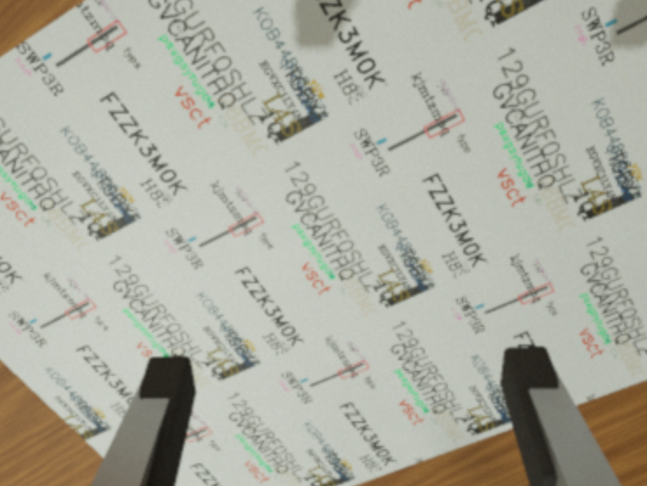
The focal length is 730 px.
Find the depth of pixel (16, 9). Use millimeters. 206 mm
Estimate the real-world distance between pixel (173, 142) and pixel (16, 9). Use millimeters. 57 mm
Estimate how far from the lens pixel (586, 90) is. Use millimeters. 211 mm
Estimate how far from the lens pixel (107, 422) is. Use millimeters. 291 mm
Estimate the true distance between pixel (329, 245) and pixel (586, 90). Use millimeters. 92 mm
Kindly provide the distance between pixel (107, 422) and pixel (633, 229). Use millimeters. 208 mm
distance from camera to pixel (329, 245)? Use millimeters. 243 mm
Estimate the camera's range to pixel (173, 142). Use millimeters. 225 mm
